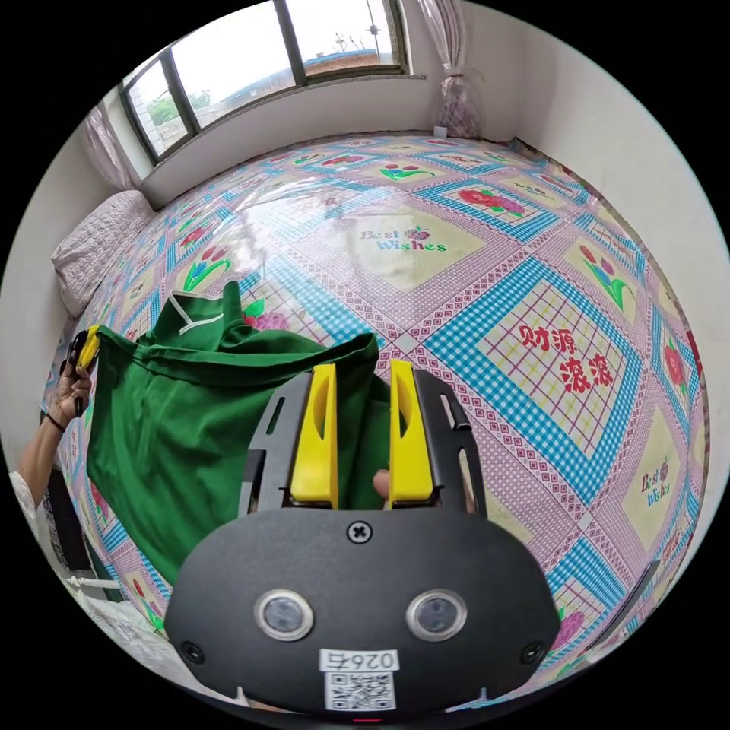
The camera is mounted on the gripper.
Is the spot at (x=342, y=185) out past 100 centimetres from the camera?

no

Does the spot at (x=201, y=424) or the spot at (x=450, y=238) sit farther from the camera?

The spot at (x=450, y=238) is more distant.

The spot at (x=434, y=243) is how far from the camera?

31 centimetres, roughly.

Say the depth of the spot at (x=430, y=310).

Roughly 26 centimetres.

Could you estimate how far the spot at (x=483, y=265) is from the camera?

28 centimetres or so.

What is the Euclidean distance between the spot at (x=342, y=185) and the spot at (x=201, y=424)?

About 65 centimetres apart.

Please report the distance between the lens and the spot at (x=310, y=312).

The spot at (x=310, y=312) sits about 28 centimetres away.

